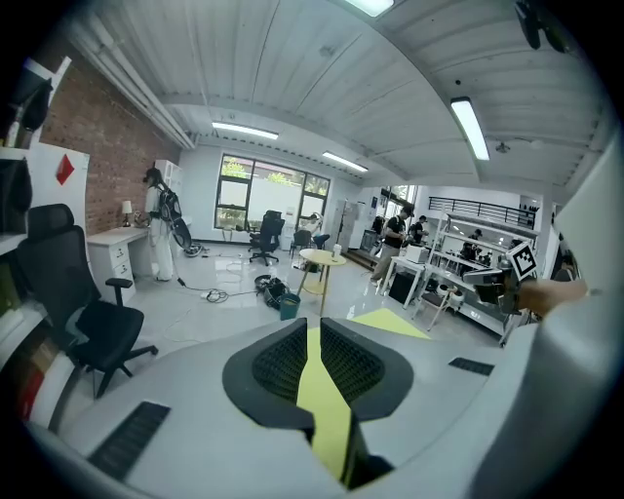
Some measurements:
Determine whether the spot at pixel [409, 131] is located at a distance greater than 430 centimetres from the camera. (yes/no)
no
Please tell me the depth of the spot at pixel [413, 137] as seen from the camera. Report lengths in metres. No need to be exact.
2.61 metres
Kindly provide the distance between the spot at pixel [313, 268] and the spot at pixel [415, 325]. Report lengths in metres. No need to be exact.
2.86 metres
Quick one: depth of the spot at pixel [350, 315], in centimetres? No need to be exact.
261 centimetres
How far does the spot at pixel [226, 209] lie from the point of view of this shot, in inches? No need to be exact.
211 inches
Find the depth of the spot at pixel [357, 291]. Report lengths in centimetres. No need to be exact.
357 centimetres
